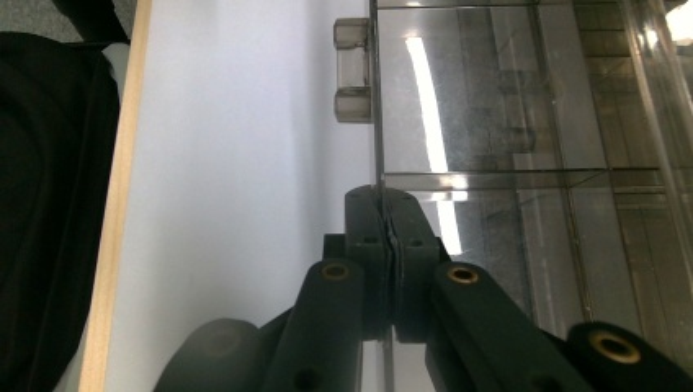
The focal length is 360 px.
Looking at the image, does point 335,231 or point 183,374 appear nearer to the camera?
point 183,374

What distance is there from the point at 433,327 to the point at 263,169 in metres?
0.140

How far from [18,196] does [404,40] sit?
278 millimetres

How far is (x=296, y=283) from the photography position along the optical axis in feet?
0.583

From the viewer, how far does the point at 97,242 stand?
0.264 metres

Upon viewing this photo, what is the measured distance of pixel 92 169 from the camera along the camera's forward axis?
27.7 cm

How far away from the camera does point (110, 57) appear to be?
1.139 ft

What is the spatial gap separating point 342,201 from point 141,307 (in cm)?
11.3

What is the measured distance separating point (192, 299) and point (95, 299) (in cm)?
4.9

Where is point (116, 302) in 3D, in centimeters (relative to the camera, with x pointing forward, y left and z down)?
(17.4, 11.3, 5.3)

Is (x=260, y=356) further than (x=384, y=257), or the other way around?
(x=384, y=257)

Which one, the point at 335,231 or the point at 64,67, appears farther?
the point at 64,67

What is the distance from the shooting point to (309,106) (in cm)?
20.0

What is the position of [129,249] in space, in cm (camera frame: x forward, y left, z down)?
(18.0, 11.0, 2.7)

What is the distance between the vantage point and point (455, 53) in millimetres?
196

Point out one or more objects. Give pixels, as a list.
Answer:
- clear handle (353, 69)

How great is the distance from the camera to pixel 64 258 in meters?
0.249

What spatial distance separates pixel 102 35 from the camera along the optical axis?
45.1 cm
